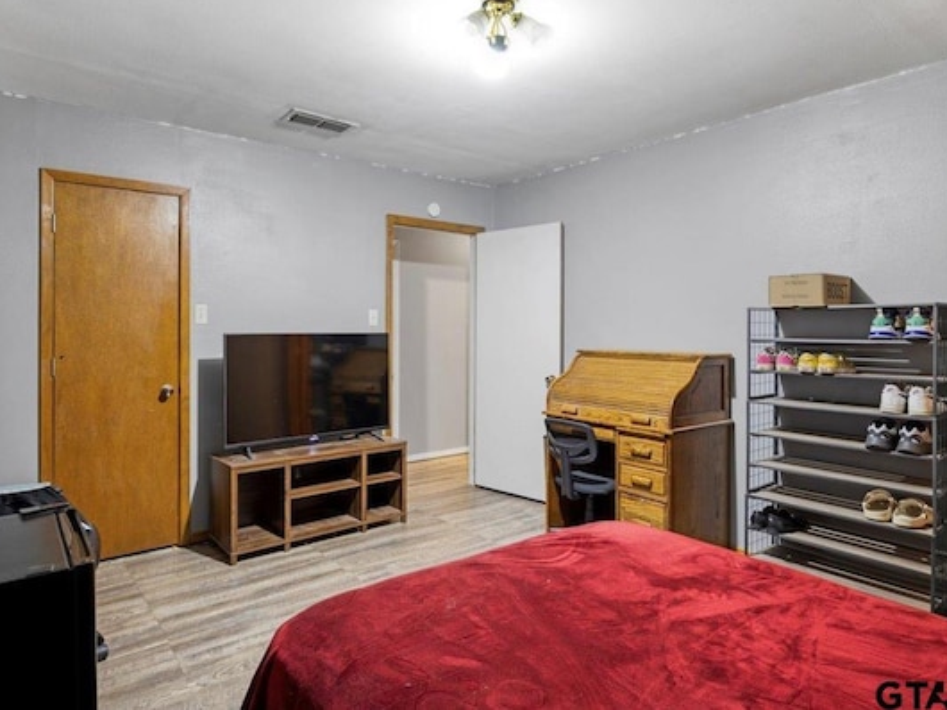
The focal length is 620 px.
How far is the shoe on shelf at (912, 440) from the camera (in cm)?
268.0
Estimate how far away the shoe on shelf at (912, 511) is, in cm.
269.7
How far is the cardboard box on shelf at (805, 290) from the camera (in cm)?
299.4
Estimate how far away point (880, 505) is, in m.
2.812
